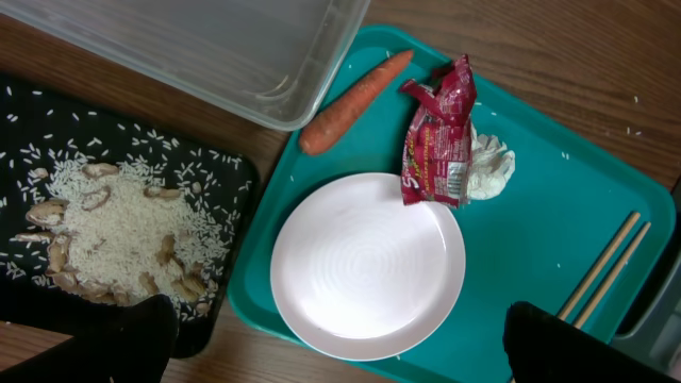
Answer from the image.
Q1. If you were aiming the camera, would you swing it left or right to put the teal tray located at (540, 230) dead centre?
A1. Right.

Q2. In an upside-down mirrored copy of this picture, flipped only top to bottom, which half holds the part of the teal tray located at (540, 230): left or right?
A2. Right.

